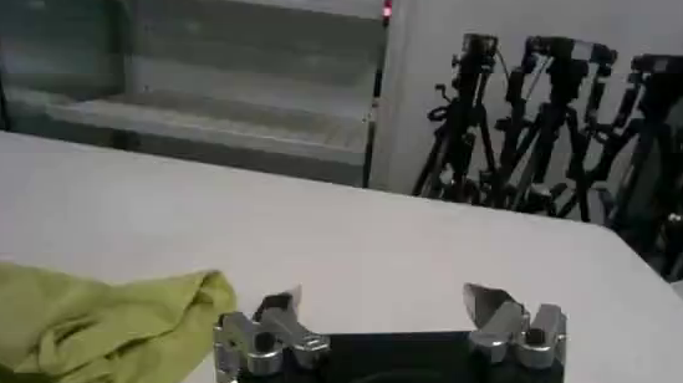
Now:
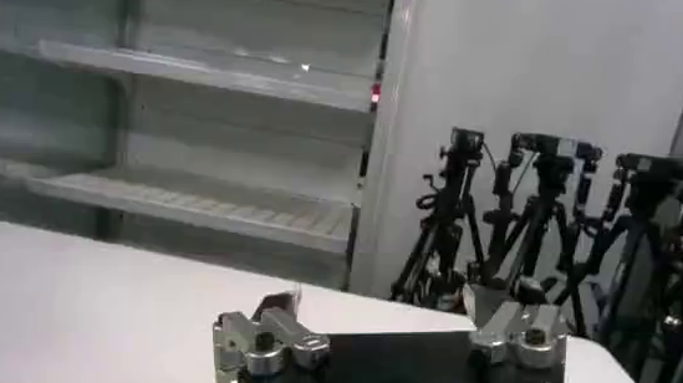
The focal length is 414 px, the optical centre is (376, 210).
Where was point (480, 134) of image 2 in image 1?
[494, 39]
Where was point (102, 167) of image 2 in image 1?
[116, 92]
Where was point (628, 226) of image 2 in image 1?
[639, 130]
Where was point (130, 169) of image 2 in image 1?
[141, 93]
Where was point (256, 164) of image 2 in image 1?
[266, 83]
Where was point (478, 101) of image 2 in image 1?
[490, 5]
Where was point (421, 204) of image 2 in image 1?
[432, 116]
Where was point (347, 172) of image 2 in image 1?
[360, 89]
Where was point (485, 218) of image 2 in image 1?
[497, 125]
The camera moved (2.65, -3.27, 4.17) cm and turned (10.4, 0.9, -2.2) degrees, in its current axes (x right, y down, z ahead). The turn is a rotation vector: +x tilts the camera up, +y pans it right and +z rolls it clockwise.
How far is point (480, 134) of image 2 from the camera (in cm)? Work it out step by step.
Same point in image 1: (494, 39)
Lens distortion: small
With the camera's turn undone = (494, 39) rotated by (-10.4, -0.9, 2.2) degrees = (486, 126)
Shift in y = 126 - 134 = -8 px, too small to triangulate
Depth: about 102.8 cm
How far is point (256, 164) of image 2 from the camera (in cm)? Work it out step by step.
Same point in image 1: (266, 83)
Lens distortion: small
With the camera's turn undone = (266, 83) rotated by (-10.4, -0.9, 2.2) degrees = (267, 157)
Shift in x = 267 - 256 = 11 px
Pixels from centre = 267 - 376 = -109 px
Depth = (focal length * move right - pixels from centre * move ahead) / shift = (414 * 2.65 - (-109) * 4.17) / 11 = (1097.1 - (-454.53)) / 11 = 1551.63 / 11 = 141.1 cm
